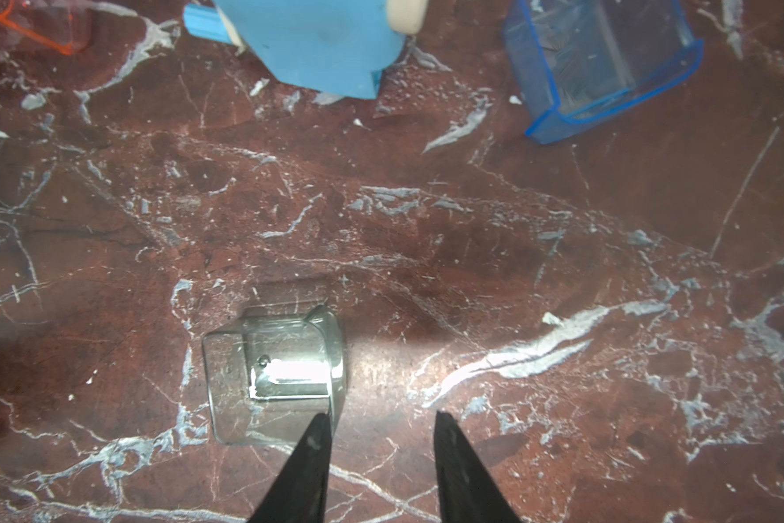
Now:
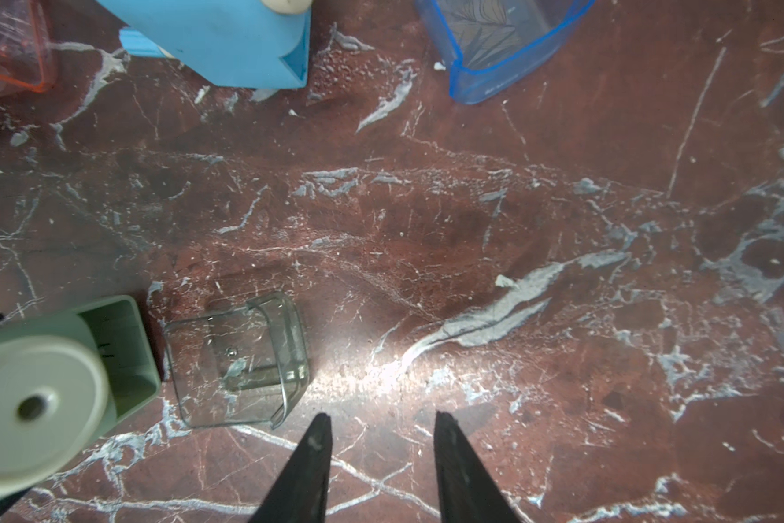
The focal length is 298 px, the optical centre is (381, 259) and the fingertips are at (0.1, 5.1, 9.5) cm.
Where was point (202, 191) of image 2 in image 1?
[248, 191]
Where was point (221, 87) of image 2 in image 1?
[283, 83]
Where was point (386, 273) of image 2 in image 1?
[436, 299]
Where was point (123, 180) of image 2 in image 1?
[157, 166]
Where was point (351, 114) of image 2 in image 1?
[420, 134]
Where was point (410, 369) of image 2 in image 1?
[449, 394]
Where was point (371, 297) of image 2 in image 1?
[418, 320]
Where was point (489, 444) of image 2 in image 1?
[516, 472]
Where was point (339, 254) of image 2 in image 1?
[390, 273]
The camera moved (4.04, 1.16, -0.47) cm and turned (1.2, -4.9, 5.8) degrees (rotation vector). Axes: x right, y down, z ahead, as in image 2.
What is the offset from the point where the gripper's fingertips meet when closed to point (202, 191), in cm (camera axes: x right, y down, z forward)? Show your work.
In image 1: (248, 191)
Lens distortion: small
Without the rotation = (248, 191) rotated by (-1.2, 4.9, -5.8) degrees = (272, 212)
Parallax in x = 272 - 202 = 70 px
Pixels from centre = 272 - 381 = -109 px
Depth = (focal length · move right - pixels from centre · move ahead) / parallax = (298 · 4.04 - (-109) · (-0.47)) / 70 = (1203.92 - 51.23) / 70 = 1152.69 / 70 = 16.5 cm
Right of the camera ≈ -10.0 cm
Down from the camera ≈ -3.5 cm
Offset = (right, down, depth) - fingertips = (-10.0, -3.5, 16.5) - (0.1, 5.1, 9.5) = (-10.1, -8.6, 7.0) cm
Would closing now pinch that exact spot? no
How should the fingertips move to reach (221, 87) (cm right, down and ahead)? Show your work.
In image 1: (283, 83)
Lens distortion: small
Without the rotation = (283, 83) rotated by (-1.2, 4.9, -5.8) degrees = (295, 105)
Parallax in x = 295 - 221 = 74 px
Pixels from centre = 295 - 381 = -86 px
Depth = (focal length · move right - pixels from centre · move ahead) / parallax = (298 · 4.04 - (-86) · (-0.47)) / 74 = (1203.92 - 40.42) / 74 = 1163.5 / 74 = 15.7 cm
Right of the camera ≈ -8.4 cm
Down from the camera ≈ -8.5 cm
Offset = (right, down, depth) - fingertips = (-8.4, -8.5, 15.7) - (0.1, 5.1, 9.5) = (-8.5, -13.6, 6.2) cm
Would closing now pinch that exact spot? no
